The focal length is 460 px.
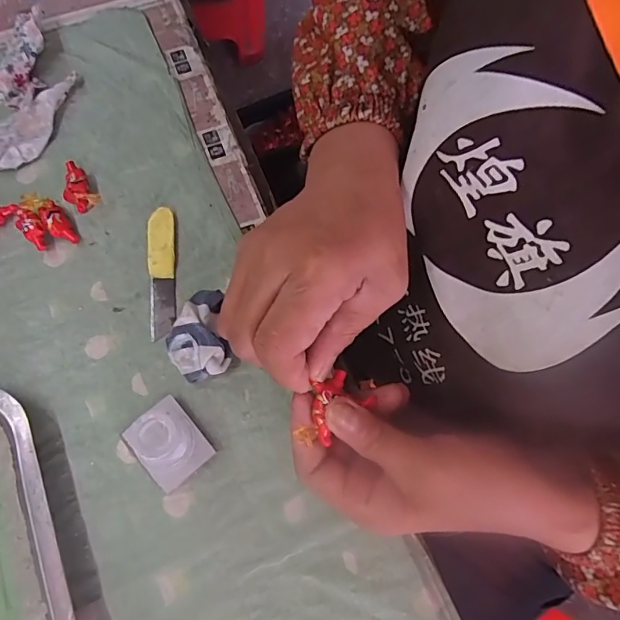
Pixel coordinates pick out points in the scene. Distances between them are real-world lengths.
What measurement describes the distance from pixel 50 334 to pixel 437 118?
0.284 meters

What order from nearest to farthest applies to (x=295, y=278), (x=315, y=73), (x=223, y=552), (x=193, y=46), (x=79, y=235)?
1. (x=295, y=278)
2. (x=223, y=552)
3. (x=315, y=73)
4. (x=79, y=235)
5. (x=193, y=46)

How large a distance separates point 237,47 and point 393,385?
132.5cm

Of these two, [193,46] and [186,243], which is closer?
[186,243]

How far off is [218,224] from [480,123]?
20.0 cm

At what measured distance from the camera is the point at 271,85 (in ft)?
4.510

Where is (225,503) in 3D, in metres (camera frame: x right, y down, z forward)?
(-0.055, 0.125, 0.289)

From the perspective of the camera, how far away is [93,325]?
323 mm

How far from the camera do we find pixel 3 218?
0.339 metres

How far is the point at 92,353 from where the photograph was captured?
315 mm

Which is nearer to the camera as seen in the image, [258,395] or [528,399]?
[528,399]

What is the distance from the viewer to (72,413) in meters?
0.298

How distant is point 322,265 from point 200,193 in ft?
0.633

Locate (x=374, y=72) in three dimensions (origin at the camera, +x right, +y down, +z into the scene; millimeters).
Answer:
(35, -136, 280)

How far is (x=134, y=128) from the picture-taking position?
38.5 centimetres

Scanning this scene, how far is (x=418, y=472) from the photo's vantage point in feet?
0.800

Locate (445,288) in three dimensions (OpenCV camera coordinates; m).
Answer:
(0.077, -0.012, 0.284)

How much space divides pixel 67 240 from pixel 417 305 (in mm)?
262

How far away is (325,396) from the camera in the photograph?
0.869 ft

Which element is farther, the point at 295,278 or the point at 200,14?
the point at 200,14

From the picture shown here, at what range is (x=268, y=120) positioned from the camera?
4.069 feet

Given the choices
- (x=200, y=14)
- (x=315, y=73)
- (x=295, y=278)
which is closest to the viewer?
(x=295, y=278)

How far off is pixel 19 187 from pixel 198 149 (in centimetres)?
14.9
